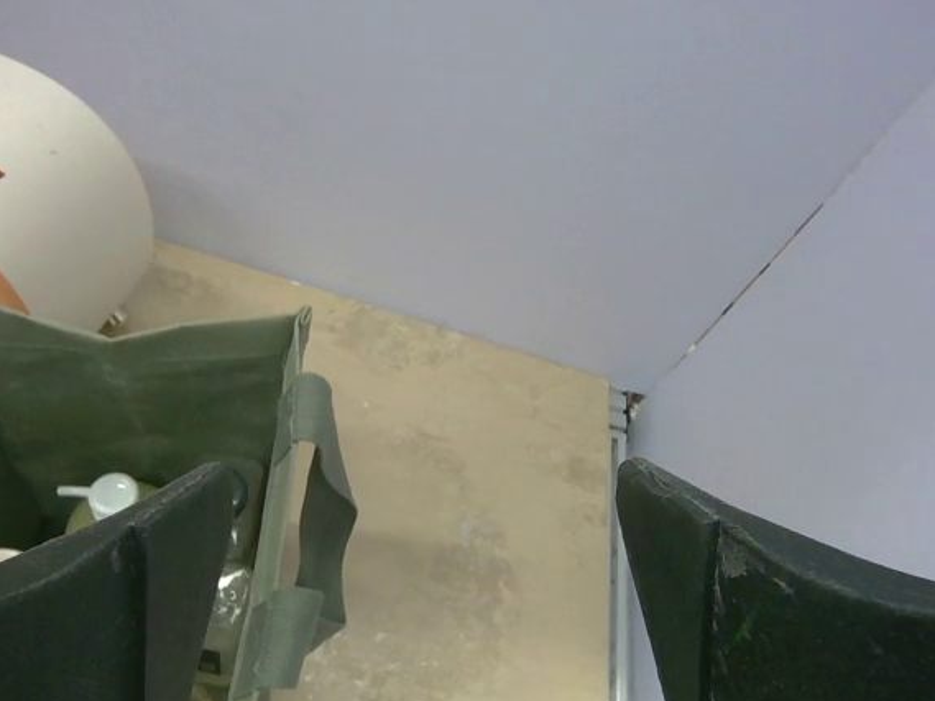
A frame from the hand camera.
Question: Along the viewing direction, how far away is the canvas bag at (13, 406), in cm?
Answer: 38.6 centimetres

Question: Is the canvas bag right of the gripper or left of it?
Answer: left

